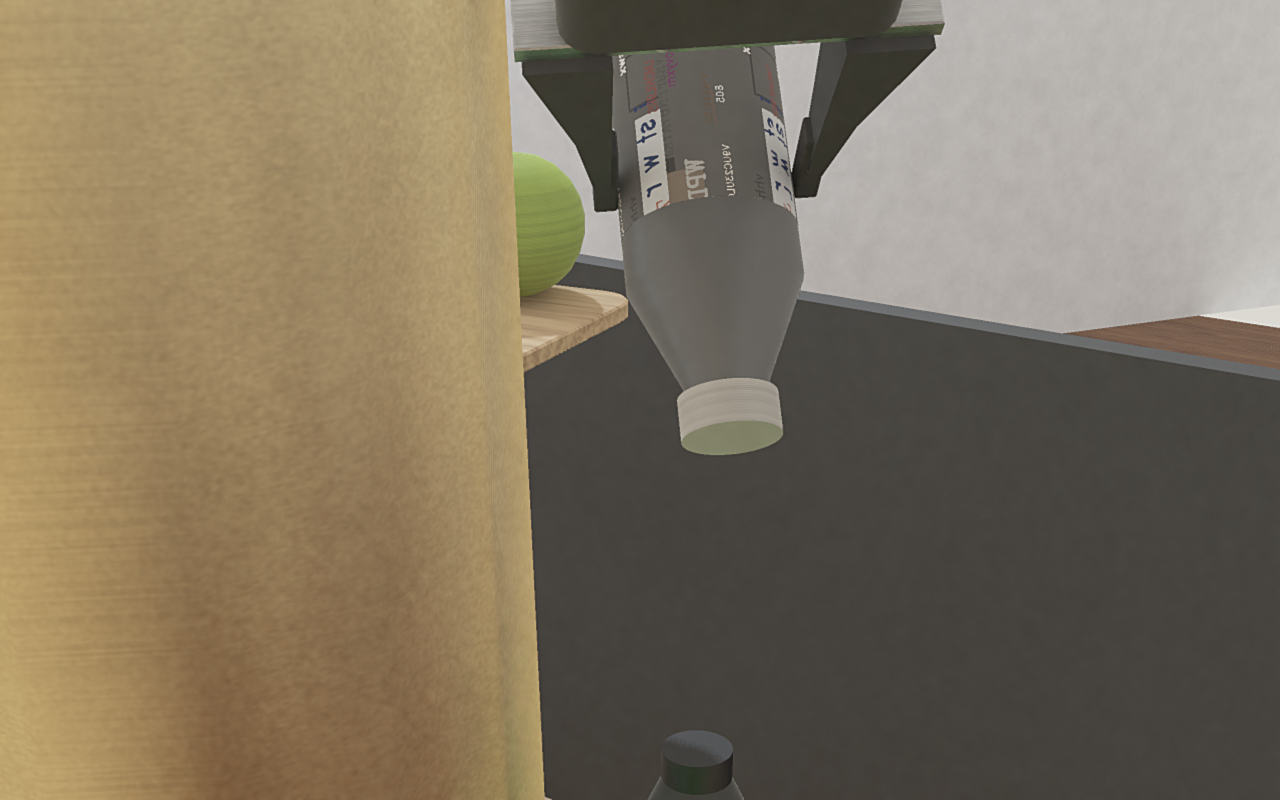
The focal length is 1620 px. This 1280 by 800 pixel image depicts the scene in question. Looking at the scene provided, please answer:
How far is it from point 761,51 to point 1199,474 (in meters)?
0.440

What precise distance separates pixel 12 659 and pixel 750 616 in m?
0.885

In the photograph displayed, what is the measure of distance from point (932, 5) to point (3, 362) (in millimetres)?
305

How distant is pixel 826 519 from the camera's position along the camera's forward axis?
978 millimetres

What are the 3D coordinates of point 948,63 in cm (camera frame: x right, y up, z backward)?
(81.3, 88.7, -427.1)

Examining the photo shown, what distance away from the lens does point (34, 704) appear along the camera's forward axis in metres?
0.165

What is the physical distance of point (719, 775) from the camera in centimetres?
66.6

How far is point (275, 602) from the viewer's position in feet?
0.543

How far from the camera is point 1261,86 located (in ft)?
15.475

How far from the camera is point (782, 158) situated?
49.1cm

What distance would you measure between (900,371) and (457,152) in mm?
772

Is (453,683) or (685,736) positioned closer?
(453,683)

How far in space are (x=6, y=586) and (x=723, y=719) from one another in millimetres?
934

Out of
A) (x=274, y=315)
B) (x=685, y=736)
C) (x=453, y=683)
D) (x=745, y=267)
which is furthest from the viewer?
(x=685, y=736)

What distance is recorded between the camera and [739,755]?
1066mm

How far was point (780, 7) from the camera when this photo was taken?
15.25 inches

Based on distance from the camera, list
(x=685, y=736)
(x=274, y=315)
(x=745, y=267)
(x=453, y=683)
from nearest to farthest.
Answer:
(x=274, y=315), (x=453, y=683), (x=745, y=267), (x=685, y=736)

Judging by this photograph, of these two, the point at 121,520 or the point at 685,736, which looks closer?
the point at 121,520

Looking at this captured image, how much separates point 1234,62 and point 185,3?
4.925 metres

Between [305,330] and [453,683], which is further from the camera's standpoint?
[453,683]

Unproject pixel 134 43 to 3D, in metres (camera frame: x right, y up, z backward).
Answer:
(-0.044, 0.031, -0.141)

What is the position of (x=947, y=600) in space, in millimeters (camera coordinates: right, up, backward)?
(178, -116, -941)

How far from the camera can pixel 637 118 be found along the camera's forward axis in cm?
49.0
